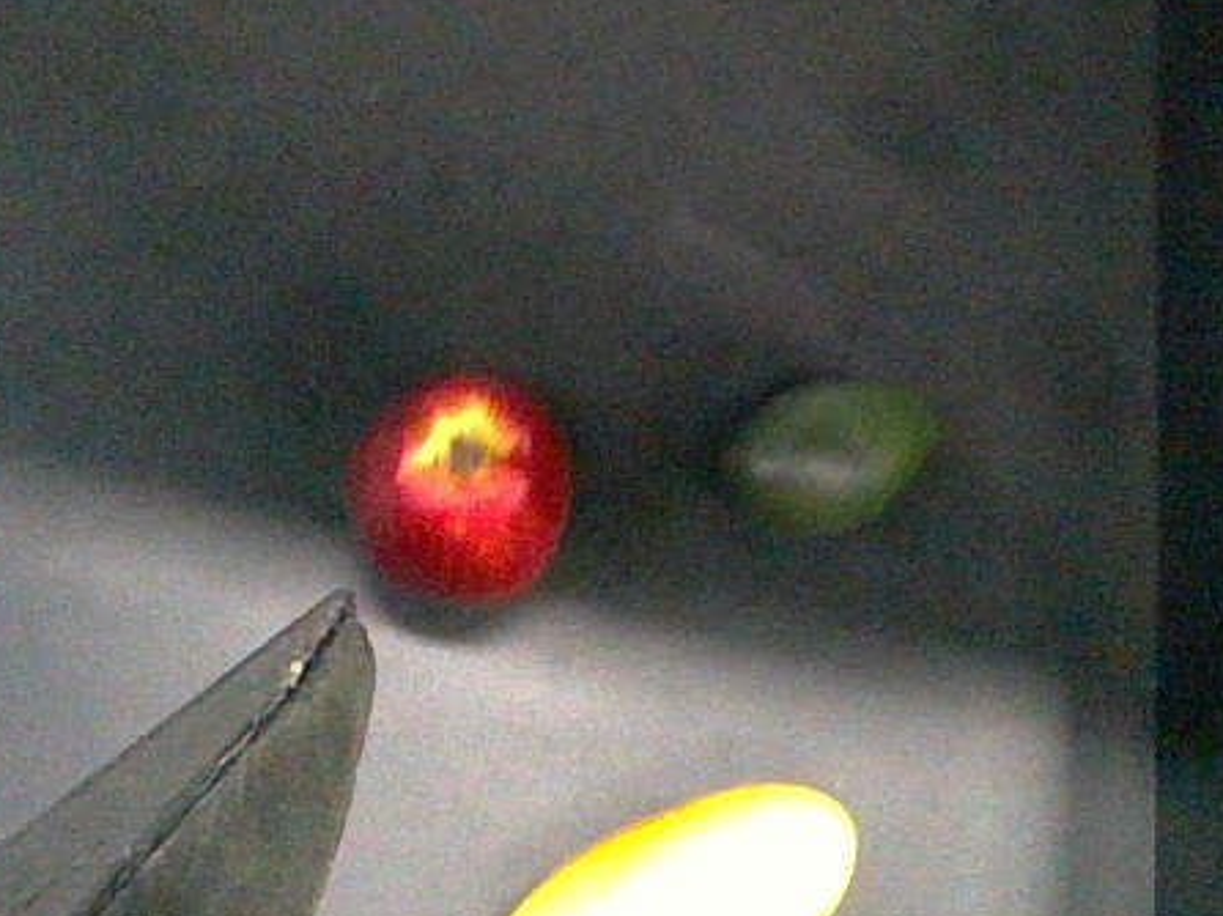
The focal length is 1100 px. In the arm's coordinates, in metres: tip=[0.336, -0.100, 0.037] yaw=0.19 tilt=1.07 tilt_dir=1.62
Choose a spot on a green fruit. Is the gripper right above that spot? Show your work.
Green fruit: at (832, 451)
Going straight down, the gripper lands at: (491, 897)
Gap right in the picture ≈ 0.099 m
Gap up in the picture ≈ 0.142 m
Picture right, in the arm's axes = (cos(yaw), sin(yaw)) = (cos(0.19), sin(0.19)) = (0.982, 0.189)
Picture up, in the arm's axes = (-sin(yaw), cos(yaw)) = (-0.189, 0.982)
Move = gap right * picture right + gap up * picture up = 0.099 * (0.982, 0.189) + 0.142 * (-0.189, 0.982) = (0.070, 0.158) m
New position = tip + move = (0.336, -0.100) + (0.070, 0.158) = (0.406, 0.058) m
Length of the move = sqrt(0.070^2 + 0.158^2) = 0.173 m
Lined up (within 0.02 m)? 0.173 >= 0.02, so no
